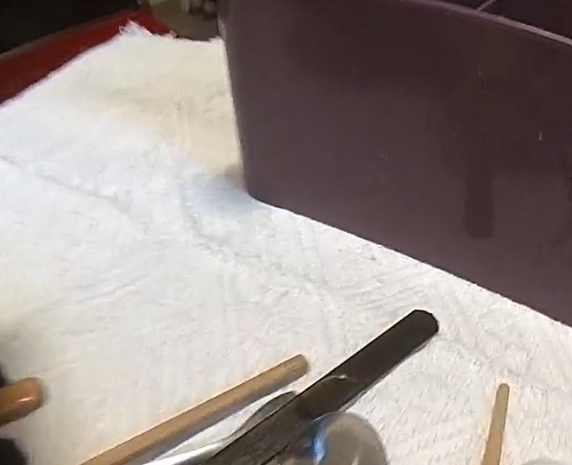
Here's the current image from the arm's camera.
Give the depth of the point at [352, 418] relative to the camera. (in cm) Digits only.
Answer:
15.5
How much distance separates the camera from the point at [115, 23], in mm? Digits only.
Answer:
2134
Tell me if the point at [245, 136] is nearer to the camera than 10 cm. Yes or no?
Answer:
no
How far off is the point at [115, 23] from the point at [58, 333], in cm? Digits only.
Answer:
227.1
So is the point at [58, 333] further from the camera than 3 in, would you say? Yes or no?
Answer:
yes
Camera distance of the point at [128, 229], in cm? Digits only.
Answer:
23.4
